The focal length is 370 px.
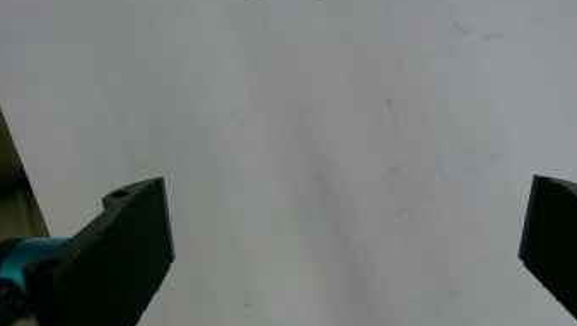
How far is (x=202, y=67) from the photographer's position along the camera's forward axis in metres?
0.252

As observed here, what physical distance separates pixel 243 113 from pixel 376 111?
0.089 meters

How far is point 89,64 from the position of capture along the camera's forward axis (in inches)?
10.07

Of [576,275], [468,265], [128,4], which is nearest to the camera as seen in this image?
[576,275]

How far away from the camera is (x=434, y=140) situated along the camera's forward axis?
0.798 feet

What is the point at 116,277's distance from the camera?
75 millimetres

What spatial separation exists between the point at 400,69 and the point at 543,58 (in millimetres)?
99

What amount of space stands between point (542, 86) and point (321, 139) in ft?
0.505

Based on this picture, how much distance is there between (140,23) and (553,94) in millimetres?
284

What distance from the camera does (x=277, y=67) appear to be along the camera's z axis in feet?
0.822

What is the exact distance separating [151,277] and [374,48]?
211 millimetres

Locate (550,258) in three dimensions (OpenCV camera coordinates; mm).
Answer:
(63, 23, 85)

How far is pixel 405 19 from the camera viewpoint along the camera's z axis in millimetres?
250

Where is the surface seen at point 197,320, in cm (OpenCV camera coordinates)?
(-5.9, 10.1, 24.0)

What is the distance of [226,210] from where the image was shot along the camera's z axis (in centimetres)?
24.5

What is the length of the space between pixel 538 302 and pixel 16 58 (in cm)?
38.4

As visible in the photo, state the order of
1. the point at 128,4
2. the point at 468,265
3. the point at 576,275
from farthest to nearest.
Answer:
the point at 128,4, the point at 468,265, the point at 576,275

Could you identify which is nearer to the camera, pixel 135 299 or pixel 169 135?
pixel 135 299

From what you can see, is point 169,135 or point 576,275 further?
point 169,135

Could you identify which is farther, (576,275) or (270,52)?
(270,52)

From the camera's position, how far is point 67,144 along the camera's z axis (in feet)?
0.827

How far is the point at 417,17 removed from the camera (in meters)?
0.249

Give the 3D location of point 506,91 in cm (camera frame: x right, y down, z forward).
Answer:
(14.7, -4.8, 24.4)
